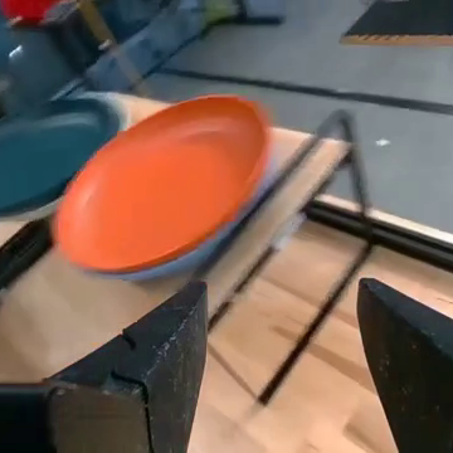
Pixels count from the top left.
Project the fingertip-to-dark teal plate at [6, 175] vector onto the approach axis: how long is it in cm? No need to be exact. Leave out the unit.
34
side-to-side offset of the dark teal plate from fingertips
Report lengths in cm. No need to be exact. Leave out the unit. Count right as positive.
-27
